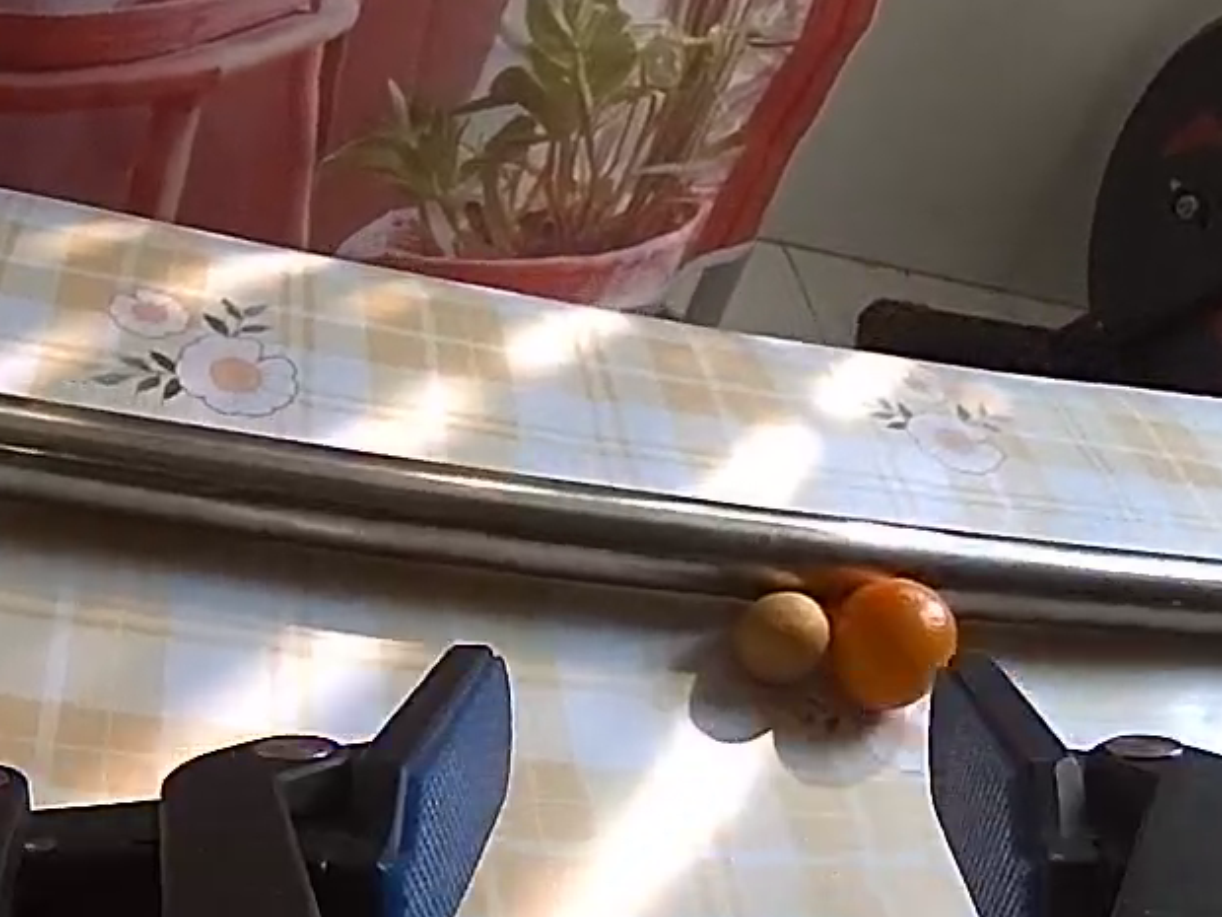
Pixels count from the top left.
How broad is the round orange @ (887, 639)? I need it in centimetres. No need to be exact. 4
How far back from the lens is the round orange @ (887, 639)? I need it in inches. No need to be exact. 16
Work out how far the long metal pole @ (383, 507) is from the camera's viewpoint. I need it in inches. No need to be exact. 15
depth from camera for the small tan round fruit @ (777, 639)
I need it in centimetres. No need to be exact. 39
